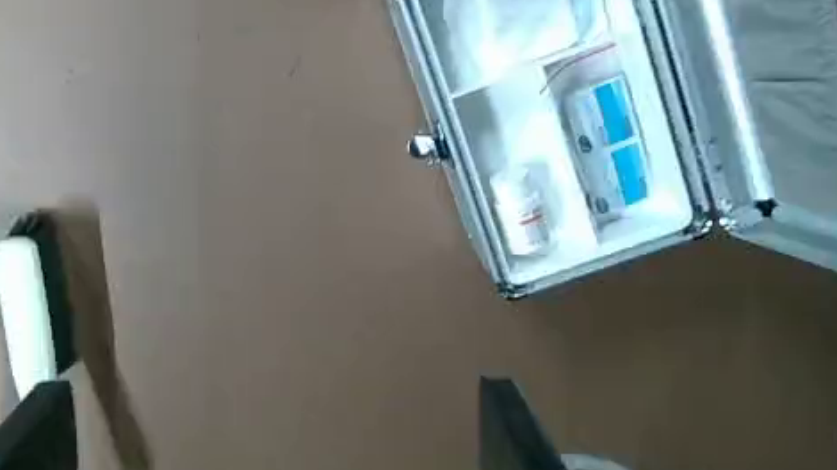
Question: Say how far the tool tip is from the small white bottle. [cm] A rough figure will do.
Answer: 38 cm.

